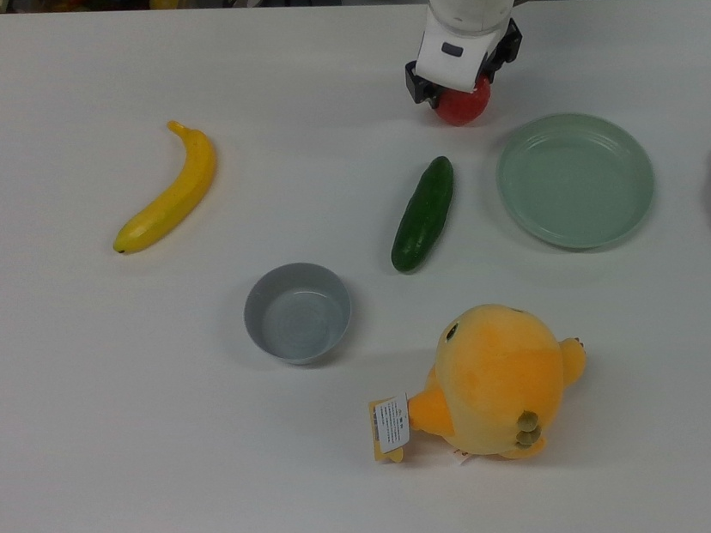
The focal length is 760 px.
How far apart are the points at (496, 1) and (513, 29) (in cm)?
18.2
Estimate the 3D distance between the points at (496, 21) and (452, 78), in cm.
7.1
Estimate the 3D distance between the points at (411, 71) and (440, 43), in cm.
11.2
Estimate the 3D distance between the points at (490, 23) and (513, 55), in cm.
18.6
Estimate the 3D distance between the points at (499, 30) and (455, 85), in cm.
7.0
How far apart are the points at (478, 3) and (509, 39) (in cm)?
19.7
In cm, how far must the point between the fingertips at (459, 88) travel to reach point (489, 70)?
4.6
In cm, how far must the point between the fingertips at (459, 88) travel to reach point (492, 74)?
4.9
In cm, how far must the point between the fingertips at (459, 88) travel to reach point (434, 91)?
6.9
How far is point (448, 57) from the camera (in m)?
0.780
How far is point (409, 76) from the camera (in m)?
0.906
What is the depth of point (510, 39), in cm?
90.4
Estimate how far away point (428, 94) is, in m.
0.941
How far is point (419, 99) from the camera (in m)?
0.933
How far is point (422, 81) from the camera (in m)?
0.886
